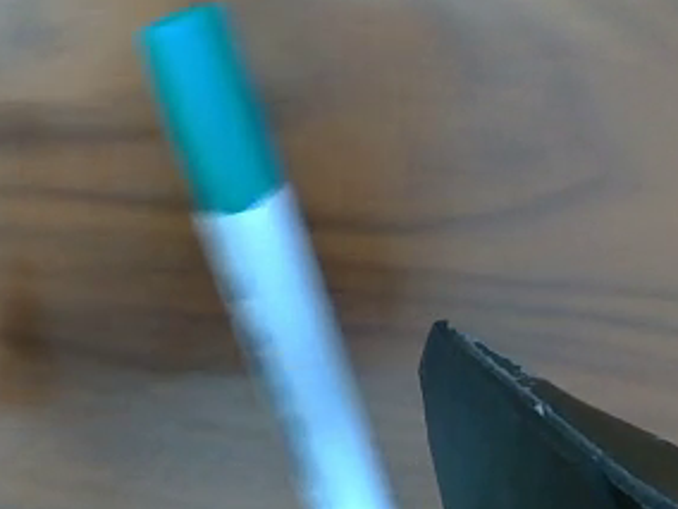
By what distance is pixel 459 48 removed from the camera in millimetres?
150

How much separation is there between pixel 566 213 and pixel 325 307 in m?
0.043

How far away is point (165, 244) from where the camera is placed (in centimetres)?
15.3

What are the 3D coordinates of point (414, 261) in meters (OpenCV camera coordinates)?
(0.012, 0.001, 0.161)

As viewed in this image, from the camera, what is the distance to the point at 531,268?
16.6 cm

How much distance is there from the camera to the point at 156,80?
13.7cm

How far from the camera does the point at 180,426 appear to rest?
0.165m

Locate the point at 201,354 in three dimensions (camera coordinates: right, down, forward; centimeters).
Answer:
(-2.4, 1.7, 16.1)

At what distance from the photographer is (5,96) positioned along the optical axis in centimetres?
14.0

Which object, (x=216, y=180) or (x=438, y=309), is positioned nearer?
(x=216, y=180)

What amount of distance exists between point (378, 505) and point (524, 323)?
40 millimetres

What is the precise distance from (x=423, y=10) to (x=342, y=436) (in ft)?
0.231

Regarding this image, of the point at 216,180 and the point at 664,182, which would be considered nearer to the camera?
the point at 216,180

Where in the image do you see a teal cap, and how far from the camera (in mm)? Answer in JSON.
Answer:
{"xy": [213, 101], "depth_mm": 136}

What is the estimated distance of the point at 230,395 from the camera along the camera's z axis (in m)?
0.164

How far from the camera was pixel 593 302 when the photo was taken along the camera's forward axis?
0.557 feet

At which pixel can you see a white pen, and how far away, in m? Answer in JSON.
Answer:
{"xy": [309, 385], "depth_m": 0.156}

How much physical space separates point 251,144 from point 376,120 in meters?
0.023
